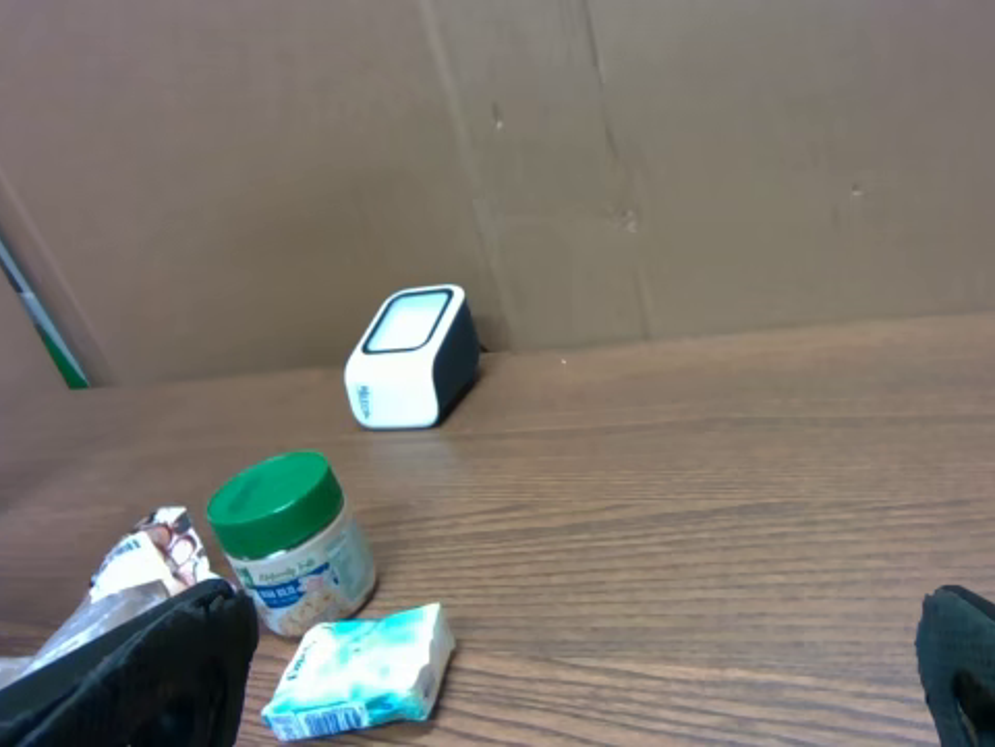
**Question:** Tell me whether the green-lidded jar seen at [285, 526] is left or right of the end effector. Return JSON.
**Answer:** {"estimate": "left"}

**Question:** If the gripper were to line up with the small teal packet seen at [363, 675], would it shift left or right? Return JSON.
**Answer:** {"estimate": "left"}

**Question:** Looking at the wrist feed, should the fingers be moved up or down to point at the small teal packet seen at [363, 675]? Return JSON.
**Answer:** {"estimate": "down"}

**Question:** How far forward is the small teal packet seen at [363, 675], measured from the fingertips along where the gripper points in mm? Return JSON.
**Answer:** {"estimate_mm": 145}

